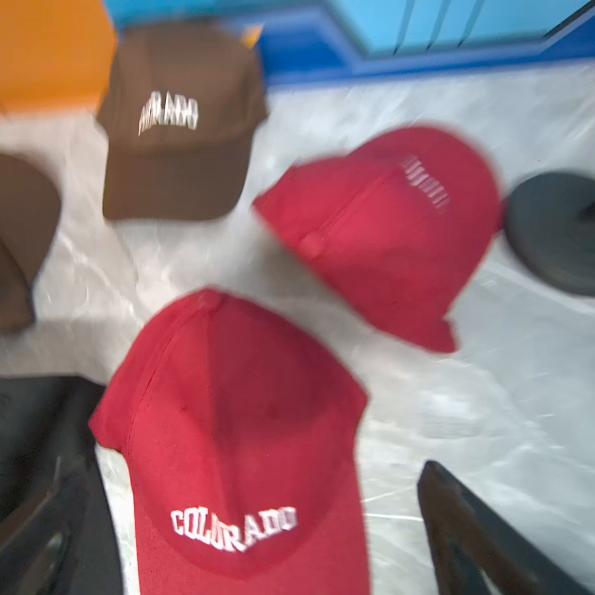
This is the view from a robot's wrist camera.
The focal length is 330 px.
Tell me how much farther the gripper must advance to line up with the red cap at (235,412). About 82 millimetres.
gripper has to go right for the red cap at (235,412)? No.
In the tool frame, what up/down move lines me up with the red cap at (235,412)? 58 millimetres down.
